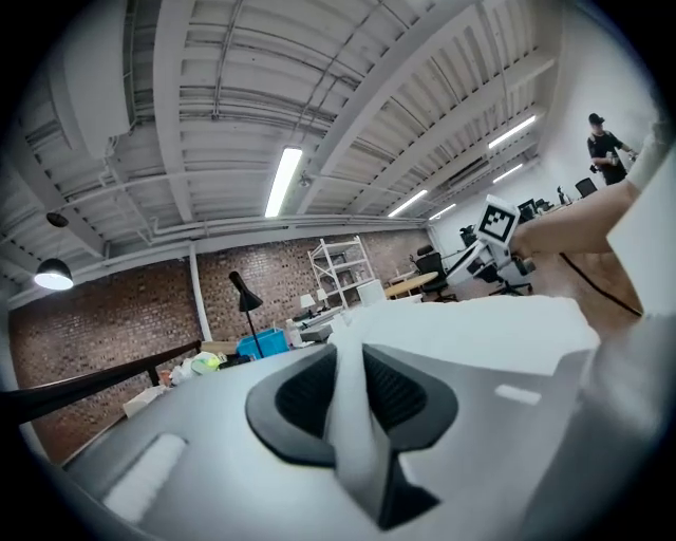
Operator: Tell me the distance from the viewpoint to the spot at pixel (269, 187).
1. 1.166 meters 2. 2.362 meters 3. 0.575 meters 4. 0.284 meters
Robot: 2
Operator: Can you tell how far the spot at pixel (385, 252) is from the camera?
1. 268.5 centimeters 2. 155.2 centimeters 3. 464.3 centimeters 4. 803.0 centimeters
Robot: 3
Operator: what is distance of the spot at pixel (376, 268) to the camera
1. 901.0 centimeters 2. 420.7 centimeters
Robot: 2
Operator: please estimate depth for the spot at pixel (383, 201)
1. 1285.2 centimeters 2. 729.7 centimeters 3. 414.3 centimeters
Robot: 3
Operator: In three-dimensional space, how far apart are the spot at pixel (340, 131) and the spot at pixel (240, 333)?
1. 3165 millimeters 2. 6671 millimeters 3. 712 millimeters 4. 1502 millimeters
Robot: 1
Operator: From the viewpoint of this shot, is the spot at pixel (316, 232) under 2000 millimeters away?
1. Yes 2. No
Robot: 2
